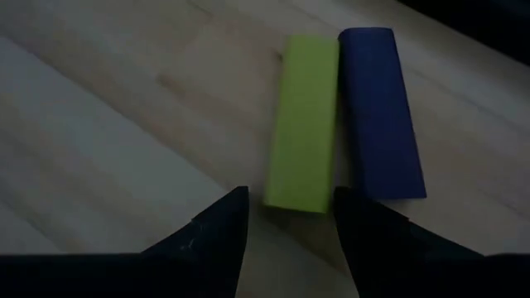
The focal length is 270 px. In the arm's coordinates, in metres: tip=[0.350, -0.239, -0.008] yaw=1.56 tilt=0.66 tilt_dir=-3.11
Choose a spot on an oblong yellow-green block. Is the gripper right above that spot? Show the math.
Oblong yellow-green block: at (304, 124)
Where the gripper would land: (292, 196)
Offset right in the image ≈ 0.005 m
Offset up in the image ≈ 0.026 m
Image right, in the arm's axes = (cos(yaw), sin(yaw)) = (cos(1.56), sin(1.56)) = (0.011, 1.000)
Image up, in the arm's axes = (-sin(yaw), cos(yaw)) = (-1.000, 0.011)
Move = offset right × image right + offset up × image up = 0.005 × (0.011, 1.000) + 0.026 × (-1.000, 0.011) = (-0.026, 0.005) m
New position = tip + move = (0.350, -0.239) + (-0.026, 0.005) = (0.324, -0.234) m
Length of the move = √((-0.026)² + 0.005²) = 0.026 m
Lined up (within 0.02 m)? 0.026 ≥ 0.02, so no
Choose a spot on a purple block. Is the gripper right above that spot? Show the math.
Purple block: at (380, 112)
Where the gripper would land: (292, 196)
Offset right in the image ≈ 0.036 m
Offset up in the image ≈ 0.031 m
Image right, in the arm's axes = (cos(yaw), sin(yaw)) = (cos(1.56), sin(1.56)) = (0.011, 1.000)
Image up, in the arm's axes = (-sin(yaw), cos(yaw)) = (-1.000, 0.011)
Move = offset right × image right + offset up × image up = 0.036 × (0.011, 1.000) + 0.031 × (-1.000, 0.011) = (-0.031, 0.036) m
New position = tip + move = (0.350, -0.239) + (-0.031, 0.036) = (0.319, -0.203) m
Length of the move = √((-0.031)² + 0.036²) = 0.048 m
Lined up (within 0.02 m)? 0.048 ≥ 0.02, so no
